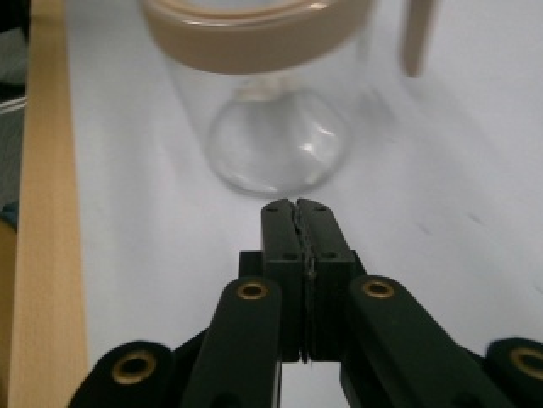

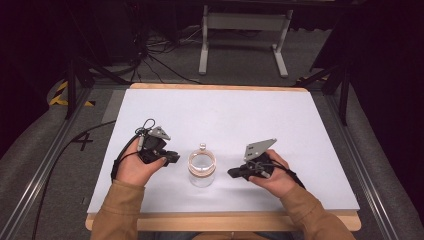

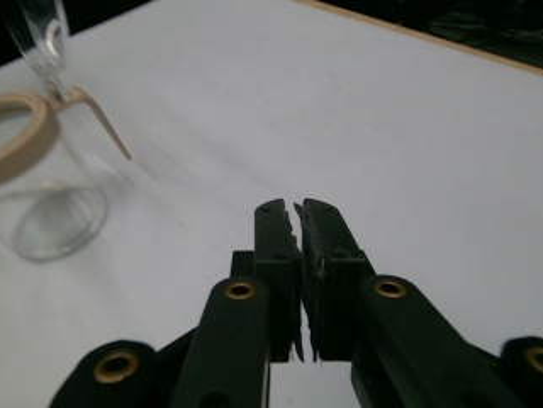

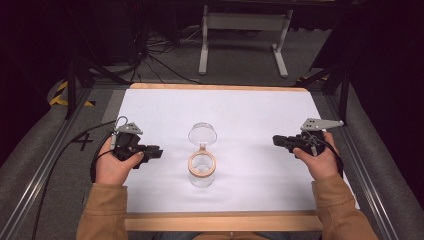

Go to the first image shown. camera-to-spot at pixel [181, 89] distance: 22.1 centimetres
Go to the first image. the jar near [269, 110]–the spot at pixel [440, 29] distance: 11.6 centimetres
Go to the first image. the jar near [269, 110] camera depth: 20.3 centimetres
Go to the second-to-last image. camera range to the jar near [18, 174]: 20.8 centimetres
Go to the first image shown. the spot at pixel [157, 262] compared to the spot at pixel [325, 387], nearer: the spot at pixel [325, 387]
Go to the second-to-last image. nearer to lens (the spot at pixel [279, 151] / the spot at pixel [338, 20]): the spot at pixel [279, 151]
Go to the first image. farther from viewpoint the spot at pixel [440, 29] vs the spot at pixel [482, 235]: the spot at pixel [440, 29]
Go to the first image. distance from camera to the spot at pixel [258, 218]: 17.5 centimetres
